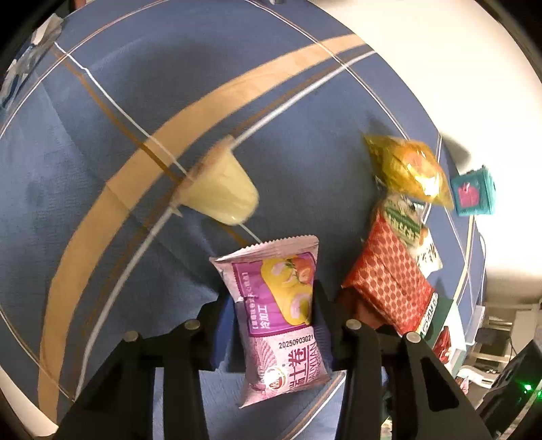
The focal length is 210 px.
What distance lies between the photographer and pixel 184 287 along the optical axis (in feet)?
0.37

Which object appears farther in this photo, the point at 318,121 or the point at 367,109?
the point at 367,109

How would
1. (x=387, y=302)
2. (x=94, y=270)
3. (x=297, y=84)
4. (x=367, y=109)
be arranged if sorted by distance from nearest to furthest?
1. (x=94, y=270)
2. (x=387, y=302)
3. (x=297, y=84)
4. (x=367, y=109)

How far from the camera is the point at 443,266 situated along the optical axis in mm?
224

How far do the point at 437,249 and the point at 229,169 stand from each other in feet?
0.93

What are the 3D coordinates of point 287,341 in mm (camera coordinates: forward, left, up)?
(94, -9, -55)

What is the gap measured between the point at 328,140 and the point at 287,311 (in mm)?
136

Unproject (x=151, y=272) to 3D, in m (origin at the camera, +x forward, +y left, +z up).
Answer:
(0.106, 0.069, -0.024)

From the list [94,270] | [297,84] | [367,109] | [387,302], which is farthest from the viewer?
[367,109]

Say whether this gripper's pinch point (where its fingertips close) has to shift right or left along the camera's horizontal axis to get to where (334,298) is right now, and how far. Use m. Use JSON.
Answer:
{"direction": "right", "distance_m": 0.050}

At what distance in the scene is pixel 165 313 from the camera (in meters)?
0.11

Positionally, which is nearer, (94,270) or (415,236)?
(94,270)

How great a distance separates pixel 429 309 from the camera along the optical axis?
0.553 feet

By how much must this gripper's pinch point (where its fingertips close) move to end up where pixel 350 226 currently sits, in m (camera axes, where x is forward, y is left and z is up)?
(0.028, -0.064, 0.039)

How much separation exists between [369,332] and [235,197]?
8.5 centimetres

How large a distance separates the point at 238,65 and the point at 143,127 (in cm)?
9.5

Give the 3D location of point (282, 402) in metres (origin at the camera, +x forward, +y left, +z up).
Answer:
(0.129, -0.010, -0.141)

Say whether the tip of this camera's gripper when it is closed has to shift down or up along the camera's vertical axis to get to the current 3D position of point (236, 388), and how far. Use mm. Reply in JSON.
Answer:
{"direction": "down", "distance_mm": 78}

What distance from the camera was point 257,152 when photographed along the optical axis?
0.439 ft

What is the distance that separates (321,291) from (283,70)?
0.18 metres

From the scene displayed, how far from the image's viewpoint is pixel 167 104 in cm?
11.2

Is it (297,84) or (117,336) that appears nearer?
(117,336)

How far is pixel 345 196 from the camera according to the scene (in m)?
0.16

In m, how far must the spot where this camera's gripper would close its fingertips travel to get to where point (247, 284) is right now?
0.04

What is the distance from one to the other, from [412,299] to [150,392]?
187 millimetres

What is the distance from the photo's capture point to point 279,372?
8.9 centimetres

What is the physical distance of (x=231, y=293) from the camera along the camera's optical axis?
9.8 centimetres
